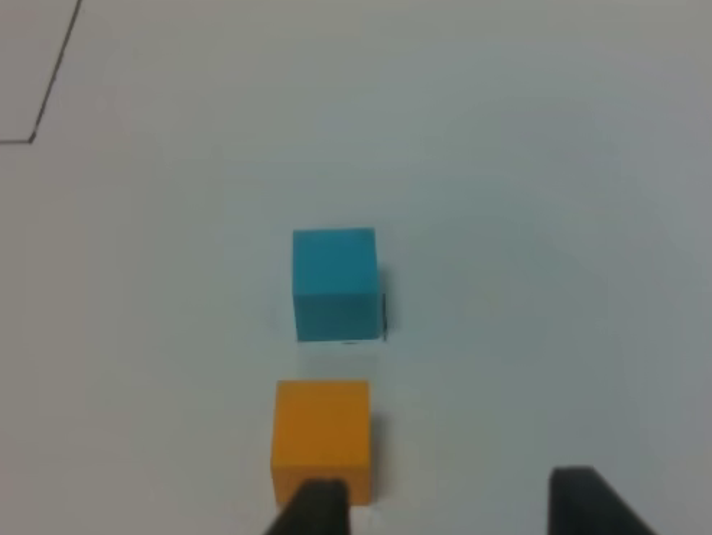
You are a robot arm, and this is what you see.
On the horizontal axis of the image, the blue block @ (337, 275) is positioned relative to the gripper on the left.
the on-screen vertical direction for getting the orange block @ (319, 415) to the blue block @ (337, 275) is up
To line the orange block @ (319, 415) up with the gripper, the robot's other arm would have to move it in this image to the right.
